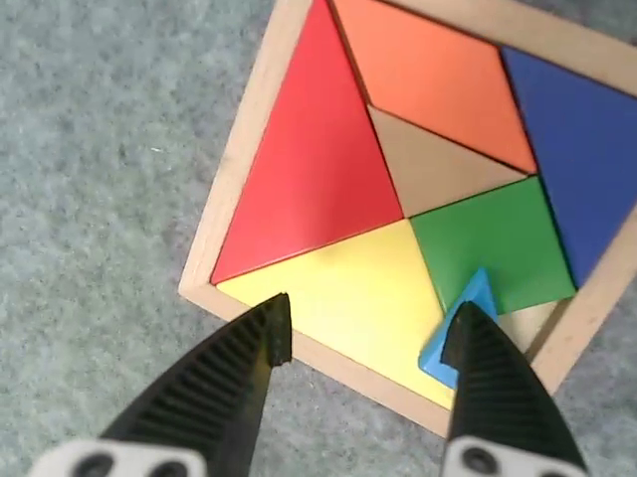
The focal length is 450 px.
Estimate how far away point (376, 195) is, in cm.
14.9
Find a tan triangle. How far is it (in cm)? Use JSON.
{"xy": [436, 173], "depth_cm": 14.1}
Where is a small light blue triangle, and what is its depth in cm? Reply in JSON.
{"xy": [476, 292], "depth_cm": 13.9}
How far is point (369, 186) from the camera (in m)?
0.150
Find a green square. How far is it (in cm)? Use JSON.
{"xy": [499, 231], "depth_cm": 13.9}
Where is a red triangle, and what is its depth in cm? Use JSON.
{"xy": [336, 206], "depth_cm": 15.5}
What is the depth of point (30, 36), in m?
0.185
